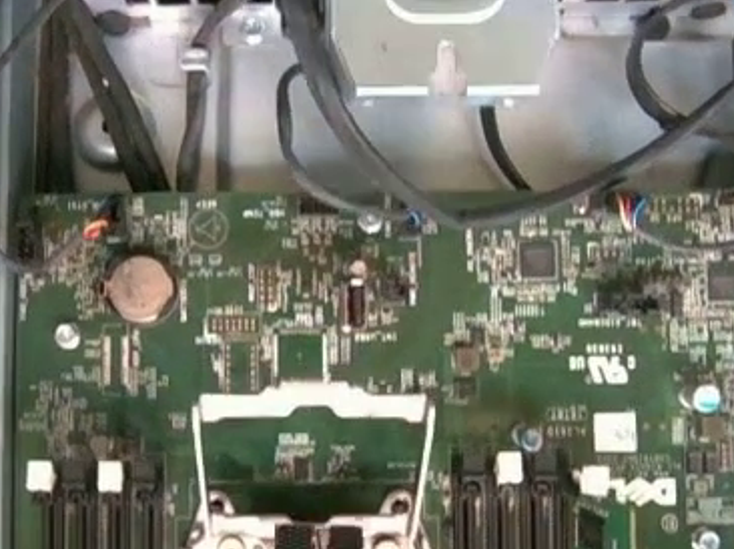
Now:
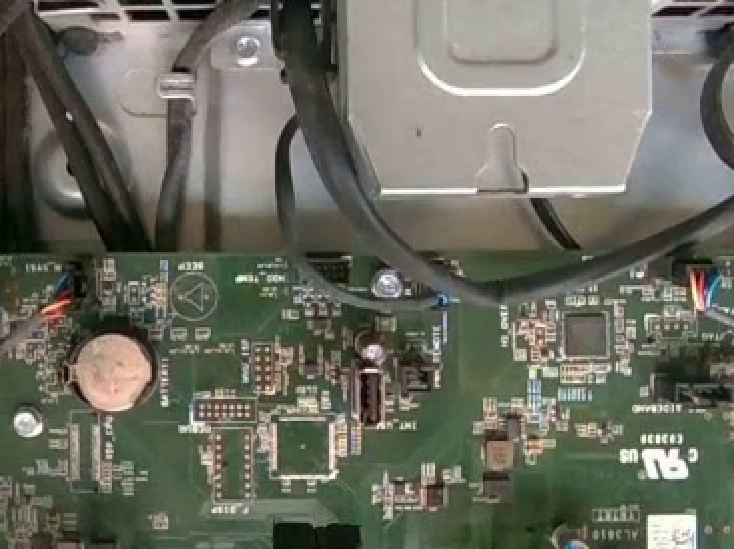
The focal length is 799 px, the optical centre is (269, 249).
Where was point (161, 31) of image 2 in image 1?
[182, 15]
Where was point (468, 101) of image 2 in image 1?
[421, 26]
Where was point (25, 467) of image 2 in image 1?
[63, 374]
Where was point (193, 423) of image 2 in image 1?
[207, 336]
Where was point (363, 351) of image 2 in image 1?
[350, 269]
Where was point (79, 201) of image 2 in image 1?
[112, 155]
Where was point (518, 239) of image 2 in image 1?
[479, 181]
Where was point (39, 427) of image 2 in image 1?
[76, 339]
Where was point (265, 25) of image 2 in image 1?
[268, 8]
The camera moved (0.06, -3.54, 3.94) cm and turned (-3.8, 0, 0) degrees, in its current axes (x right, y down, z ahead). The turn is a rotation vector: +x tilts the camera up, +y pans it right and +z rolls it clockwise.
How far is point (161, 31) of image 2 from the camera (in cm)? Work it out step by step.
Match in image 1: (182, 15)
Lens distortion: small
Without the rotation = (182, 15) rotated by (3.8, 0, 0) degrees = (180, -44)
Parallax in y = -44 - 31 = -75 px
Pixels from centre = -44 - 249 = -293 px
Depth = (focal length * move down - pixels from centre * move ahead) / parallax = (799 * (-3.54) - (-293) * 3.94) / (-75) = (-2828.46 - (-1154.42)) / (-75) = -1674.04 / (-75) = 22.3 cm
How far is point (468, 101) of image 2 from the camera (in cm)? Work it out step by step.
Match in image 1: (421, 26)
Lens distortion: small
Without the rotation = (421, 26) rotated by (3.8, 0, 0) degrees = (424, -32)
Parallax in y = -32 - 101 = -133 px
Pixels from centre = -32 - 249 = -281 px
Depth = (focal length * move down - pixels from centre * move ahead) / parallax = (799 * (-3.54) - (-281) * 3.94) / (-133) = (-2828.46 - (-1107.14)) / (-133) = -1721.32 / (-133) = 12.9 cm
